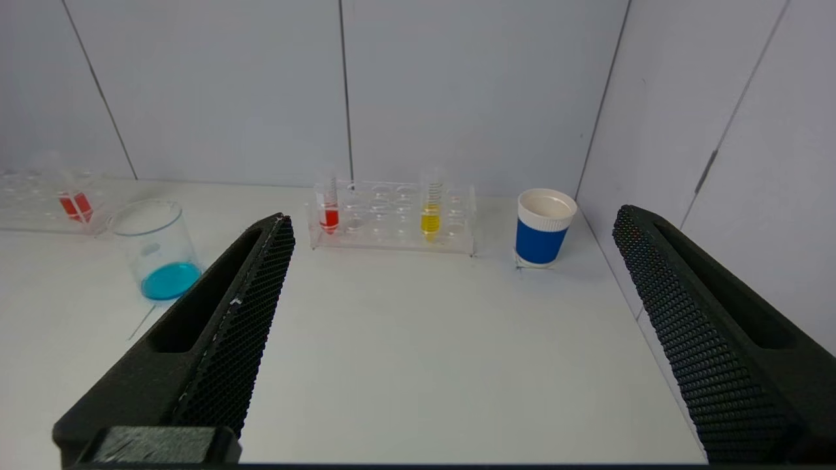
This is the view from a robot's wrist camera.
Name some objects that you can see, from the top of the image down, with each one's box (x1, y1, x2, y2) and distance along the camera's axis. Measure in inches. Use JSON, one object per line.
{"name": "test tube with yellow liquid", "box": [421, 168, 443, 242], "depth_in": 23.1}
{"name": "clear test tube rack", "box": [0, 169, 134, 235], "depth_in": 24.2}
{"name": "test tube with red liquid", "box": [317, 173, 339, 234], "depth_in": 23.3}
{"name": "clear test tube rack", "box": [306, 180, 476, 256], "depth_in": 26.5}
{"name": "blue and white cup", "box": [515, 189, 577, 268], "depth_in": 23.2}
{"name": "clear plastic beaker", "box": [108, 200, 201, 301], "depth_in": 18.6}

